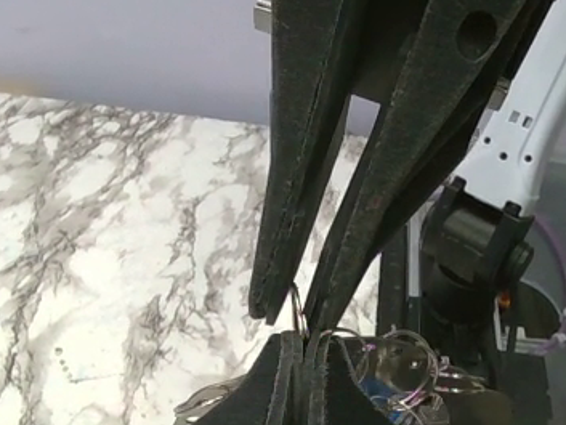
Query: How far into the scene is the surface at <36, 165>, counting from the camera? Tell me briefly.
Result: The camera is 0.738 m from the surface at <36, 165>.
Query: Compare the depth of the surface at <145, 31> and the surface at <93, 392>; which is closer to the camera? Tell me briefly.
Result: The surface at <93, 392> sits closer.
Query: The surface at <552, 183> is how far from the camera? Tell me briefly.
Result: 0.742 m.
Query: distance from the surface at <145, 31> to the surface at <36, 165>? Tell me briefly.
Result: Just about 0.207 m.
